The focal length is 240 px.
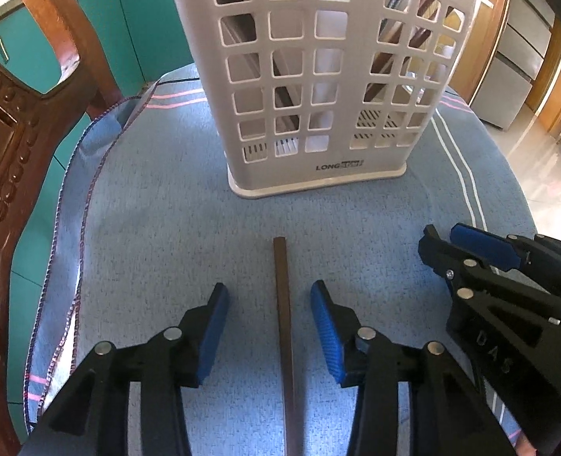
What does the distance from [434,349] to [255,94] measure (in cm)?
12.2

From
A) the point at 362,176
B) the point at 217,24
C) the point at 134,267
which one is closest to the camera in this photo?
the point at 217,24

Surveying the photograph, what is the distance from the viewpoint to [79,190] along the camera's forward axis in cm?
13.7

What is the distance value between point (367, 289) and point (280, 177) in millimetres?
83

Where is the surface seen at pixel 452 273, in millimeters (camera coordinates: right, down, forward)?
(89, 23, 100)

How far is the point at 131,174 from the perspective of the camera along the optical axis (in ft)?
0.490

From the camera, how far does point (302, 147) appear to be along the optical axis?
0.126m

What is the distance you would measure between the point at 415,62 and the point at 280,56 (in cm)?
6.8

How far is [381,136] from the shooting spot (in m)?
0.126

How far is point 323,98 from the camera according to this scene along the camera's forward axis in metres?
0.099

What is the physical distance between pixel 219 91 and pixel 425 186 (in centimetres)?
15.4

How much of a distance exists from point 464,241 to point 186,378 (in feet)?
0.539

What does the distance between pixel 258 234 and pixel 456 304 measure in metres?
0.112

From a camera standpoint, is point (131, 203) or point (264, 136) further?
point (131, 203)

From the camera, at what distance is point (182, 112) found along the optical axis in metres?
0.182

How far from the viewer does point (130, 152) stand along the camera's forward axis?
0.517ft

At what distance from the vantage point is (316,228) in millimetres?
141

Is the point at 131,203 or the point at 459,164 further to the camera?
the point at 459,164

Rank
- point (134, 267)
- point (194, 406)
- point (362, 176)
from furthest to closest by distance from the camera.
point (362, 176)
point (134, 267)
point (194, 406)

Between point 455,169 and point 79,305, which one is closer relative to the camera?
point 79,305

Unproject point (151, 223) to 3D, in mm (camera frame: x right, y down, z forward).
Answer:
(-80, -3, 135)

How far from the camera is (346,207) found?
0.148 meters

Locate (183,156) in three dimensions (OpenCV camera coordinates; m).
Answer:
(-0.070, -0.053, 0.161)
